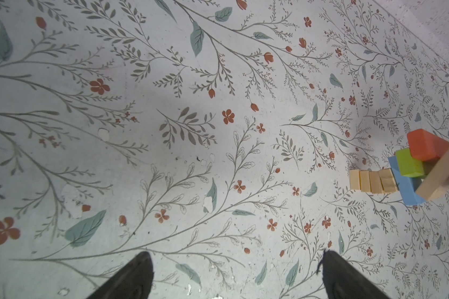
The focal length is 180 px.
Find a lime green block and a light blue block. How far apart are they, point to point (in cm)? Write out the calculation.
Lime green block: pixel (409, 166), depth ≈ 21.2 cm
Light blue block: pixel (409, 195), depth ≈ 22.2 cm
Gap across the image ≈ 3.4 cm
Depth gap = 22.2 - 21.2 = 1.0 cm
Total distance = sqrt(gap across the image^2 + depth gap^2) = sqrt(3.4^2 + 1.0^2) = 3.5 cm
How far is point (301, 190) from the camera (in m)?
0.25
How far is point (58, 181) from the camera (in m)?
0.15
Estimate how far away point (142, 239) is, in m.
0.17
